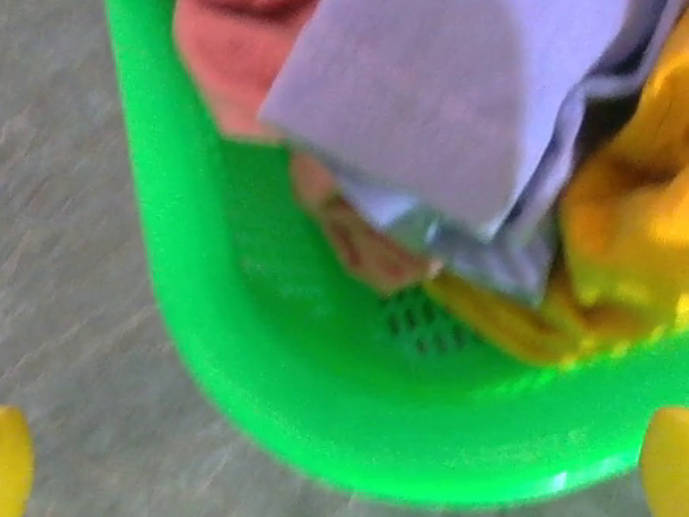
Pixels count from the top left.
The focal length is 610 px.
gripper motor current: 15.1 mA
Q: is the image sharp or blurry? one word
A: Blurry
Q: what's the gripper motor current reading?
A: The gripper motor current is 15.1 mA.
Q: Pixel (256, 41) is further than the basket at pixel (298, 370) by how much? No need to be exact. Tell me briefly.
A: Pixel (256, 41) is farther by 0.03 metres.
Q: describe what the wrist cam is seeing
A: A green plastic basket holding pink, lavender and yellow fabric items on a gray floor, with yellow gripper tips at the lower edges.
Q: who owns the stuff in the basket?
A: I can't tell who owns it from the photo.
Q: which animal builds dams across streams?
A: The beaver
